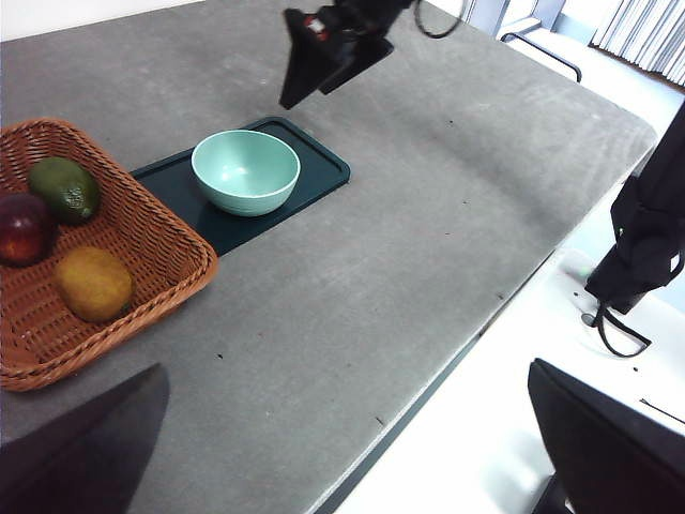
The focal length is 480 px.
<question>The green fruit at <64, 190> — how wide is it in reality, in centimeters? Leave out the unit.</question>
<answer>5.1</answer>
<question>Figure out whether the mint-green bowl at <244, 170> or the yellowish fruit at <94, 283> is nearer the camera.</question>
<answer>yellowish fruit</answer>
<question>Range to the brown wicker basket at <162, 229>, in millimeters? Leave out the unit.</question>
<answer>474</answer>
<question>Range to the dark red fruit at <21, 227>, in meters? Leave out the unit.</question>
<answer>0.438</answer>
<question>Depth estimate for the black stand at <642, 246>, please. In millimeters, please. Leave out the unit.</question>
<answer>513</answer>
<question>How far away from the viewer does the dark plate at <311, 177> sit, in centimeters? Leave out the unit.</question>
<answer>64.6</answer>
